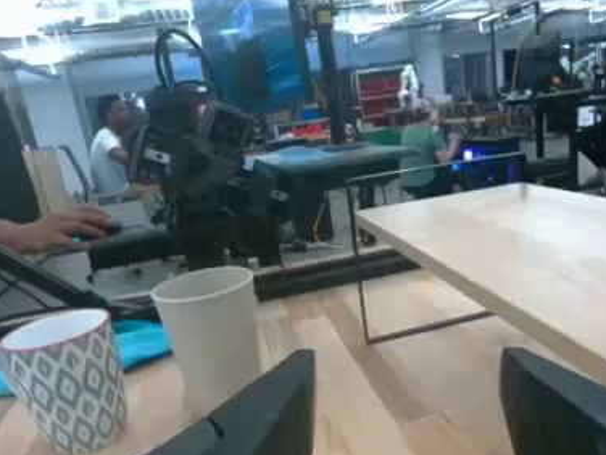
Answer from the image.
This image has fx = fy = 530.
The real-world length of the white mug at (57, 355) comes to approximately 12.4 cm.
